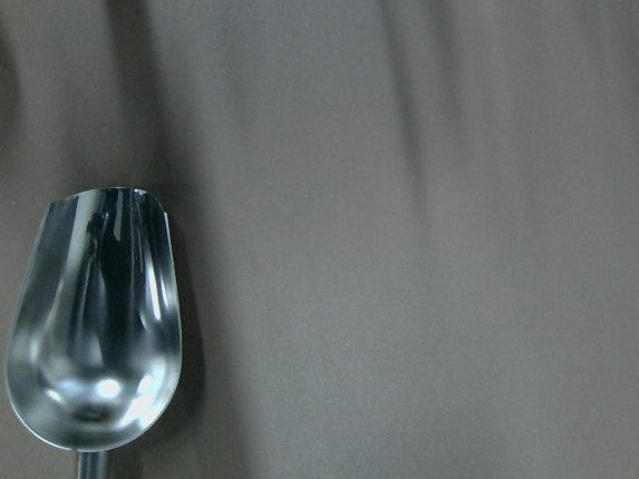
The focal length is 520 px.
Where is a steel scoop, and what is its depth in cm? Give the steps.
Position in the image: (94, 330)
Edges: (9, 341), (182, 341)
Size in the image = 182 - 9 = 173 px
True size ≈ 9.5 cm
Distance from the camera = focal length × true size / size in the image = 520 × 9.5 / 173 = 28.6 cm
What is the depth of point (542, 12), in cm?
32.0
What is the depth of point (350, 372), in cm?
33.4
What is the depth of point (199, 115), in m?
0.316
